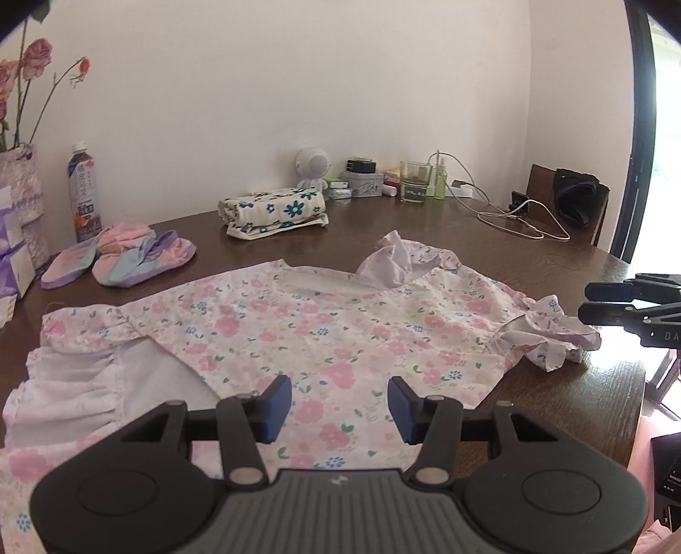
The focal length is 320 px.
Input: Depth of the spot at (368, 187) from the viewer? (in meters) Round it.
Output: 0.80 meters.
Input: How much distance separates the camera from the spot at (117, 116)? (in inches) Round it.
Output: Maybe 17 inches.
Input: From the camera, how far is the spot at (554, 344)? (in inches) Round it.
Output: About 9 inches.
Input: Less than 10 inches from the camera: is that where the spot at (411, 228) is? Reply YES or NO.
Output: NO
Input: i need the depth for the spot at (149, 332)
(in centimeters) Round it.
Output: It's roughly 25 centimeters from the lens.
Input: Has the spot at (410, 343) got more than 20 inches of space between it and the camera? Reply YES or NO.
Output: NO
